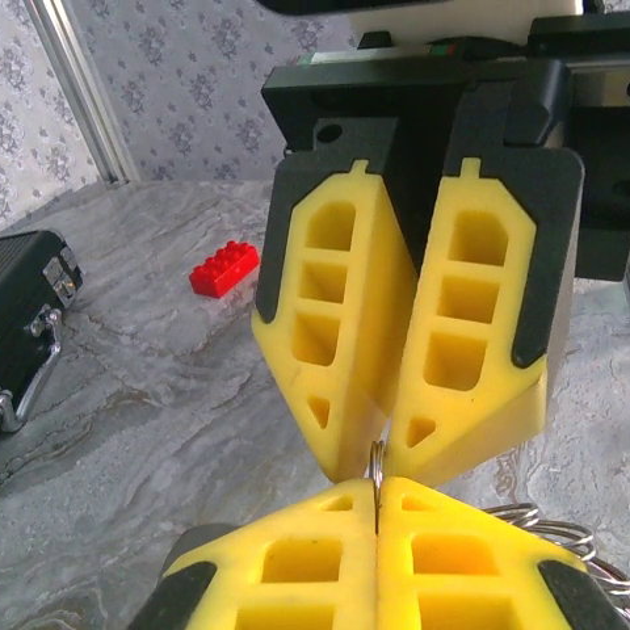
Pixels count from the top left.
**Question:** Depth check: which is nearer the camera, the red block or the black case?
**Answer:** The black case.

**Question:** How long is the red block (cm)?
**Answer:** 6.8 cm.

